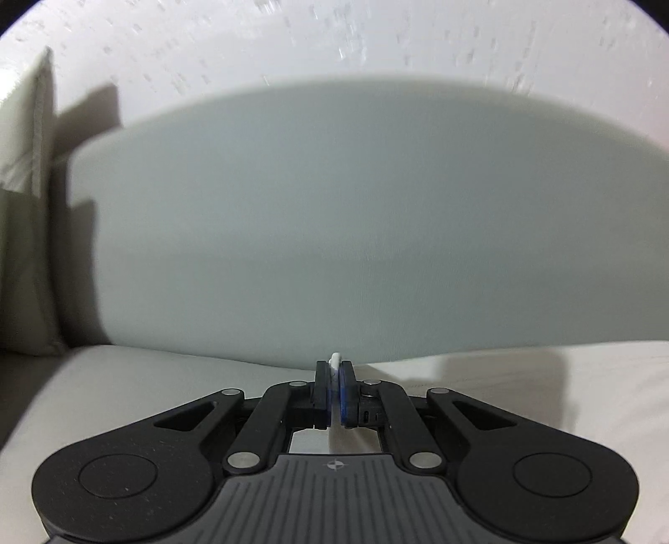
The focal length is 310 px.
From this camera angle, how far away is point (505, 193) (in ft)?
0.80

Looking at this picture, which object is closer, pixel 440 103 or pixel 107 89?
pixel 440 103

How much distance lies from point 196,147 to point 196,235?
0.09 meters

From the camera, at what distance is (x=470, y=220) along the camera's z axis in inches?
10.00

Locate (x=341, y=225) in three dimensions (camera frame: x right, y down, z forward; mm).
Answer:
(5, -56, 271)

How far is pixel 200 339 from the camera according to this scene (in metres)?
0.32

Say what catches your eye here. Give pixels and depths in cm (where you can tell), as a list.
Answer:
- cushion (25,168)
- white garment (544,389)
- grey sofa backrest (335,218): 27.0 cm

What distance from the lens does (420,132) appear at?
0.24 metres

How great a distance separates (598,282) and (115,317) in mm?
580

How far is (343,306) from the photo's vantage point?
11.42 inches

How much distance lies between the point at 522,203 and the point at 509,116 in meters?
0.08

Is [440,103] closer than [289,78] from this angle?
Yes

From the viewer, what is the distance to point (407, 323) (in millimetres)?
285

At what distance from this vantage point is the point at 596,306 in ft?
0.83

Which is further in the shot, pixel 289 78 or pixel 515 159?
pixel 289 78

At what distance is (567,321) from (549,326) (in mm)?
25

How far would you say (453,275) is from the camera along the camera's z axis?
269 mm

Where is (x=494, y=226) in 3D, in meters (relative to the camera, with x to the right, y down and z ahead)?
(0.143, -0.057, 0.252)
